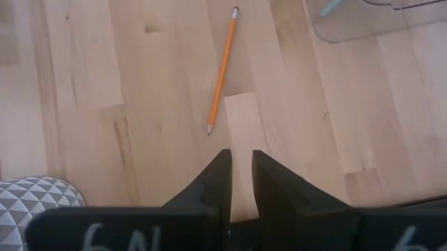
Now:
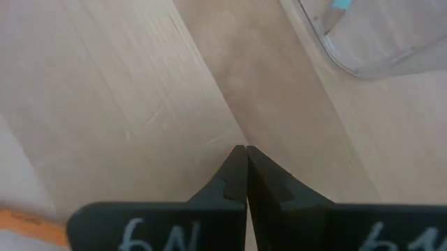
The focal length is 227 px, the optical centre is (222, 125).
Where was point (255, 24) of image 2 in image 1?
[294, 14]
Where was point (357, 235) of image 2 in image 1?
on the gripper
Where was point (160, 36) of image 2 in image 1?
[262, 10]
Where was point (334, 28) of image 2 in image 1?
[321, 22]
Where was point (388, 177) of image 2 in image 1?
[326, 76]
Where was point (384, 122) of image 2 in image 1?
[330, 57]
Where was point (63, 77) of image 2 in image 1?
[230, 15]
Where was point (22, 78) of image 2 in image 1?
[219, 12]
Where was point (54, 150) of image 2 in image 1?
[222, 35]
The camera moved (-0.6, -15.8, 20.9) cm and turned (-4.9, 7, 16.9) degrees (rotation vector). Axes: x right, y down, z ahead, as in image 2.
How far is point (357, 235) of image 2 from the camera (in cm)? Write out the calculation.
In image 1: it moves with the camera, so can't triangulate
Depth by eye ~ 3.4 cm
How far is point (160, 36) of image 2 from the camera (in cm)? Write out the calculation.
In image 1: (262, 10)
Lens distortion: small
Without the rotation = (262, 10) rotated by (4.9, -7, -16.9) degrees = (196, -18)
Shift in y = -18 - 36 = -54 px
Pixels from centre = -18 - 125 = -143 px
Depth = (focal length * move down - pixels from centre * move ahead) / shift = (227 * (-15.8) - (-143) * 20.9) / (-54) = (-3586.6 - (-2988.7)) / (-54) = -597.9 / (-54) = 11.1 cm
